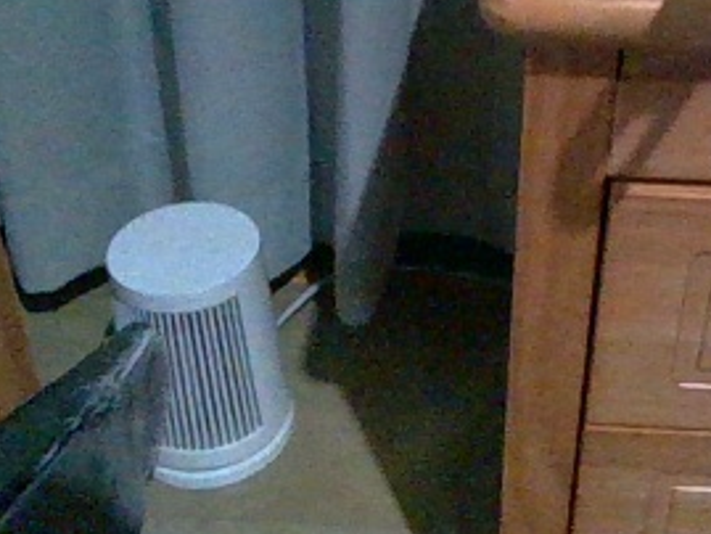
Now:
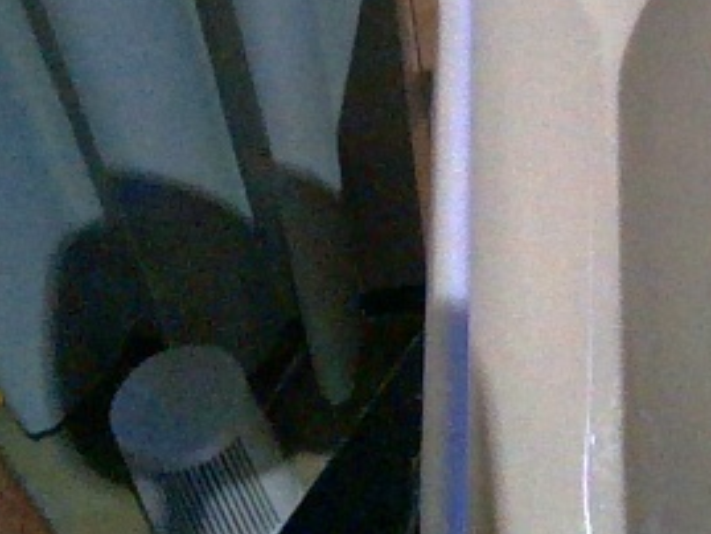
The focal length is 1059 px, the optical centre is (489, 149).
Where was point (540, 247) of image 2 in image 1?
moved
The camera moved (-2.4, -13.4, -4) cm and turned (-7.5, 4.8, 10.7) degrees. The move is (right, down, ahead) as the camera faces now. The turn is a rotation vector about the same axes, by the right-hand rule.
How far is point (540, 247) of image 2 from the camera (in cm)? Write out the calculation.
Match in image 1: it moved, so can't triangulate
Depth ≈ 9.8 cm
